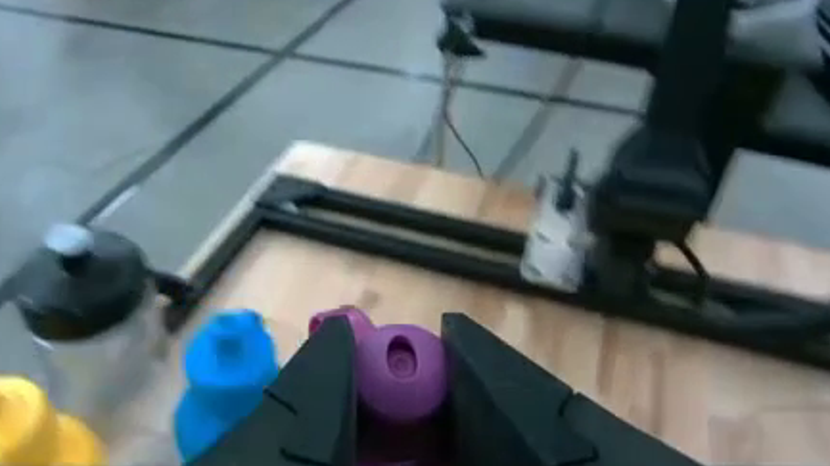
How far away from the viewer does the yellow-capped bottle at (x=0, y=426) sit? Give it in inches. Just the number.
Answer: 10.8
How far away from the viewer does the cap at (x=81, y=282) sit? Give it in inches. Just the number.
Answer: 12.3
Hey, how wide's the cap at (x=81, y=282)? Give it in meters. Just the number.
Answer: 0.065
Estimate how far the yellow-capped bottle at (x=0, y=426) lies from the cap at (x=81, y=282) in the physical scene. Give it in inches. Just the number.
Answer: 2.9
